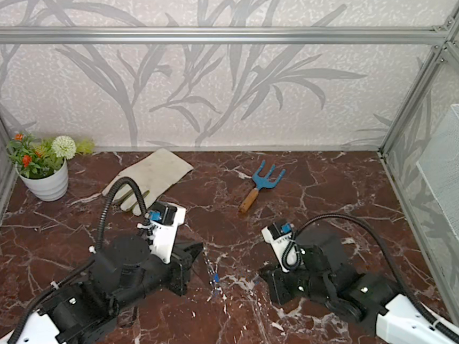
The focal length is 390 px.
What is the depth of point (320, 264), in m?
0.628
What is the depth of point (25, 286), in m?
0.950
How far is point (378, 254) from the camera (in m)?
1.006
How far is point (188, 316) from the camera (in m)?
0.903
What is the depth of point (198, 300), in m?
0.927
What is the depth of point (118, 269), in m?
0.507
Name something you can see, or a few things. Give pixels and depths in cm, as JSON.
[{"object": "white flower pot", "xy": [53, 186], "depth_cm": 105.9}, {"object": "artificial green plant with flowers", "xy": [30, 161], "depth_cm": 99.5}]
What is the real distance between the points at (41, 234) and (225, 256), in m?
0.492
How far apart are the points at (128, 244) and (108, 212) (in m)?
0.057
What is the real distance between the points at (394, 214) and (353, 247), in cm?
17.7
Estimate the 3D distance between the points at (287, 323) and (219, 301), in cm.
16.1
